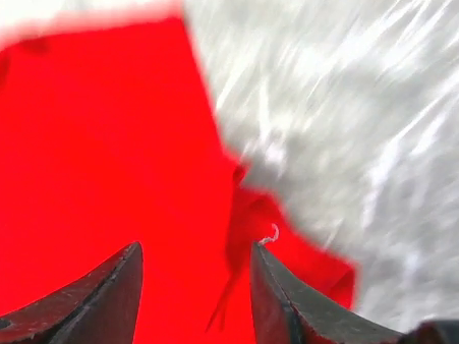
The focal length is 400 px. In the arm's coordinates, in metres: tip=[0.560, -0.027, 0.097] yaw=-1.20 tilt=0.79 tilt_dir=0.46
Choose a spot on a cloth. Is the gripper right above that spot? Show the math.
Cloth: at (65, 149)
Where the gripper would land: (211, 225)
Gap right in the picture: about -0.081 m
Gap up in the picture: about 0.041 m
Picture right, in the arm's axes = (cos(yaw), sin(yaw)) = (cos(-1.20), sin(-1.20)) = (0.362, -0.932)
Picture up, in the arm's axes = (-sin(yaw), cos(yaw)) = (0.932, 0.362)
Move = gap right * picture right + gap up * picture up = -0.081 * (0.362, -0.932) + 0.041 * (0.932, 0.362) = (0.009, 0.090) m
Goal = tip + move = (0.560, -0.027) + (0.009, 0.090) = (0.569, 0.063) m
Distance to move = sqrt(0.009^2 + 0.090^2) = 0.090 m
Lined up (within 0.02 m)? 0.090 >= 0.02, so no
